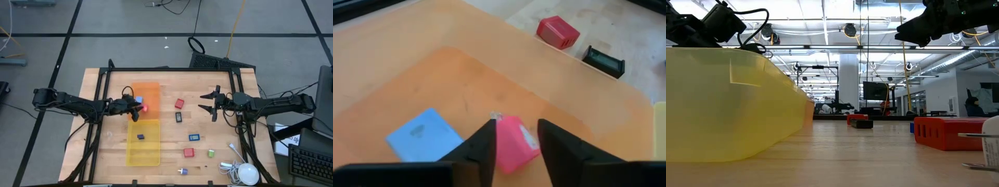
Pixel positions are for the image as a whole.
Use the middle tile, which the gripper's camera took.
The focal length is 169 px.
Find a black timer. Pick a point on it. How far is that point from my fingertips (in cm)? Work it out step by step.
Where the fingertips would meet: at (516, 124), depth ≈ 11.0 cm
Black timer: at (603, 61), depth ≈ 26.4 cm
Ahead = object depth - fingertip depth = 26.4 - 11.0 = 15.4 cm
Right of the fingertips ≈ 15.2 cm
Down from the fingertips ≈ -7.3 cm
Distance = √(ahead² + right² + down²) = √(15.4² + 15.2² + (-7.3)²) = 22.8 cm
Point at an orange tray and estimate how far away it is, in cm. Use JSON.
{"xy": [583, 98], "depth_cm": 19.2}
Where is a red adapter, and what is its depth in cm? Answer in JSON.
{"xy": [557, 31], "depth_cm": 27.0}
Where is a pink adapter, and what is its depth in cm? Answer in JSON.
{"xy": [512, 143], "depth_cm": 13.9}
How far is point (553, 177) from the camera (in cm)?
8.2
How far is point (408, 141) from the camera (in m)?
0.133
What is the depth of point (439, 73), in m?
0.214
